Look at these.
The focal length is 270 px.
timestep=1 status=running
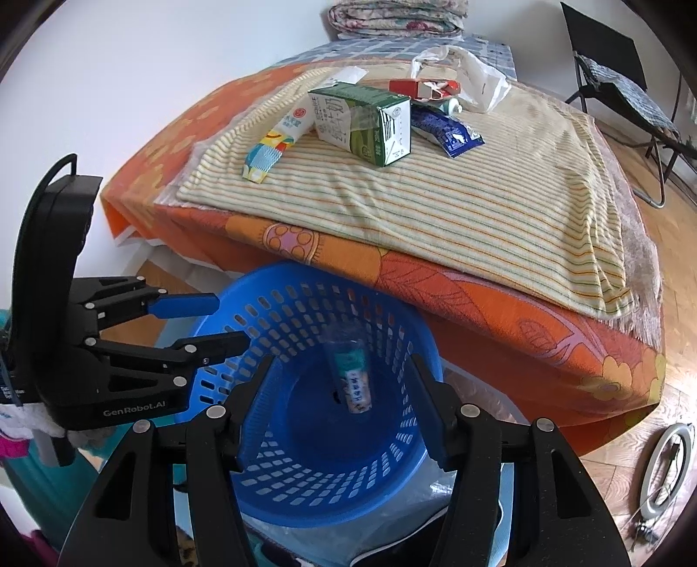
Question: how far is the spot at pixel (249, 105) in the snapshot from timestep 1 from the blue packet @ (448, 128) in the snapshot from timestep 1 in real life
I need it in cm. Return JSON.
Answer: {"result_cm": 44.0}

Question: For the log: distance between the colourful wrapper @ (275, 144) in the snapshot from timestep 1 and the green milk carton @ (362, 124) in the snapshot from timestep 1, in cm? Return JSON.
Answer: {"result_cm": 10.9}

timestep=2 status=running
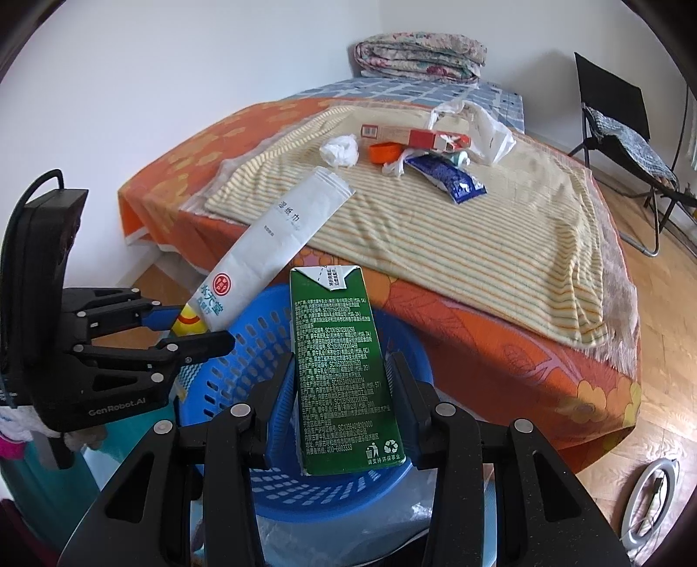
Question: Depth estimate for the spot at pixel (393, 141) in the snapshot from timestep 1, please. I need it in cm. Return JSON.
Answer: {"result_cm": 21.1}

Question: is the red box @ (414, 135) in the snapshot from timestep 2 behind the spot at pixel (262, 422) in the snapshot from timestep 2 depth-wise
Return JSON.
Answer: {"result": true}

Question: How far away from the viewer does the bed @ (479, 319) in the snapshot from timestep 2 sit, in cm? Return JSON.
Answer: {"result_cm": 19.9}

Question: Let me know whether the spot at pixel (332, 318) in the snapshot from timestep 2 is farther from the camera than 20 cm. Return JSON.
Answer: {"result": false}

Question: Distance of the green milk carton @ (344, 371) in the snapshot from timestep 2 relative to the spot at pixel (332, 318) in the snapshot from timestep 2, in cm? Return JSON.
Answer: {"result_cm": 2.7}

